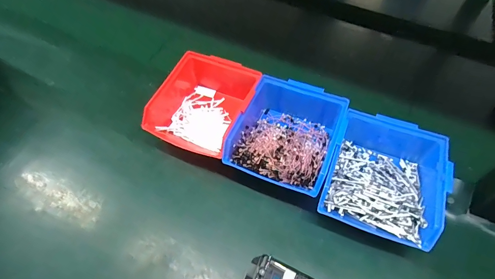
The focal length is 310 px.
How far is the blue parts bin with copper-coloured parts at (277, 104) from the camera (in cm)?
41.2
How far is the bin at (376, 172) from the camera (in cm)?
38.0
